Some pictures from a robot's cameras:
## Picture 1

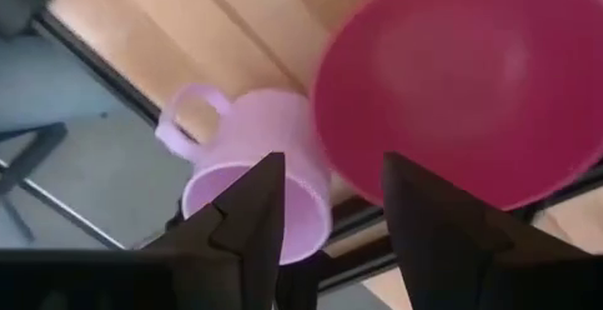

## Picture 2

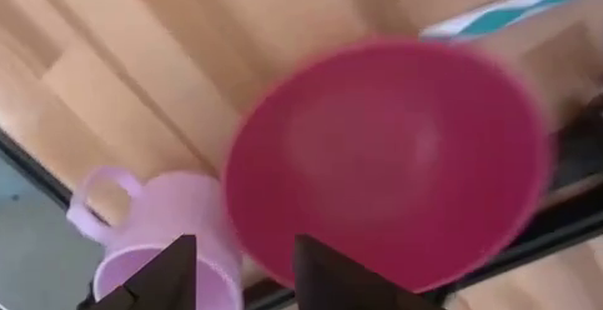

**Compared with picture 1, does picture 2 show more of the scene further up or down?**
up

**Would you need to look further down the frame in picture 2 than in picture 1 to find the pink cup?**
yes

